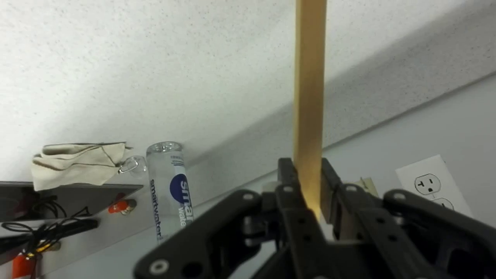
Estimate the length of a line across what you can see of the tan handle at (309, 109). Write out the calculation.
Real size ~ 1.5 cm
Edges: (294, 109), (323, 110)
Size in the image = sqrt((323 - 294)**2 + (110 - 109)**2) = 29 px
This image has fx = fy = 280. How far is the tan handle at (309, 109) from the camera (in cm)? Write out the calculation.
Distance from the camera = focal length * real size / size in the image = 280 * 1.5 / 29 = 14.5 cm
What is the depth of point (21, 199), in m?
0.693
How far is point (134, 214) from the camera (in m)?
0.932
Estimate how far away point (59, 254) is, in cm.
124.2
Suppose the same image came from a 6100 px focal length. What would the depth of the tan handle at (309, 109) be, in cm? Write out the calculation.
Distance from the camera = focal length * real size / size in the image = 6100 * 1.5 / 29 = 315.5 cm
